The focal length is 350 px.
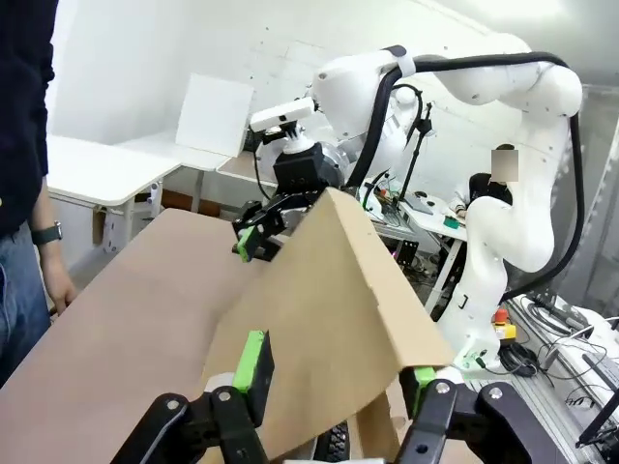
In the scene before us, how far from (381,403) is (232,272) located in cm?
38.2

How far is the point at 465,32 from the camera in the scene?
105.47 inches

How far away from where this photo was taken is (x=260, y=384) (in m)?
0.121

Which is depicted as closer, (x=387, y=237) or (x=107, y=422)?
(x=107, y=422)

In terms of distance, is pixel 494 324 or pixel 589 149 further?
pixel 589 149

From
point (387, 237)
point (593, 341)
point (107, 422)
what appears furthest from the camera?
point (387, 237)

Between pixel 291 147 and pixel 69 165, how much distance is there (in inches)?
33.66

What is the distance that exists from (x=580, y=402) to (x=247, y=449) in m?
0.960

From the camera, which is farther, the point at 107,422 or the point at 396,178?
the point at 396,178

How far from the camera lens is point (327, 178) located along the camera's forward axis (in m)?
0.431

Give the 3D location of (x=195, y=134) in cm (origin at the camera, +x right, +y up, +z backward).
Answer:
(-66.0, 59.5, -190.5)

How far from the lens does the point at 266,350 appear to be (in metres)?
0.136

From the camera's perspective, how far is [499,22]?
2388mm

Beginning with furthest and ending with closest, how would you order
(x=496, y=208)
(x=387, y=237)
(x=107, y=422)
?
1. (x=387, y=237)
2. (x=496, y=208)
3. (x=107, y=422)

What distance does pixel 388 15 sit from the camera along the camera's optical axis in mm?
2619

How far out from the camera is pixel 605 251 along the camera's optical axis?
2.123 metres

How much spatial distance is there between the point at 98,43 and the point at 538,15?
3027 mm

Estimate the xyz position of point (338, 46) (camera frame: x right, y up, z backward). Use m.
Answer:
(0.243, 1.643, -2.715)

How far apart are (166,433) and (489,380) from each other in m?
0.834

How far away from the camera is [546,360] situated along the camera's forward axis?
79.3cm

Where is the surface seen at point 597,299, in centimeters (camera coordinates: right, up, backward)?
(235.0, -50.4, -215.0)

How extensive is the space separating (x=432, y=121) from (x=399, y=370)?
10.959ft

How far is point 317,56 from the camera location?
8.986ft
